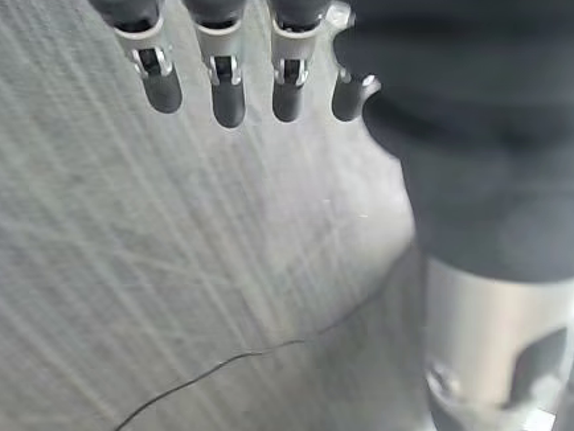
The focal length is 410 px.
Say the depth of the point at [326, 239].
~1.167 metres
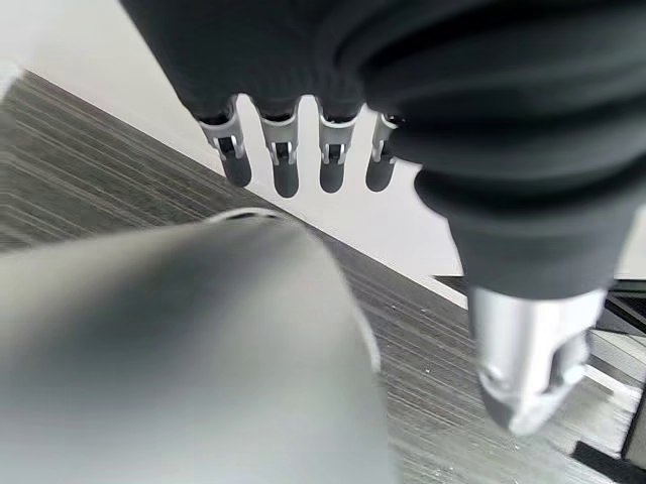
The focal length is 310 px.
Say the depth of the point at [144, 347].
~0.098 metres
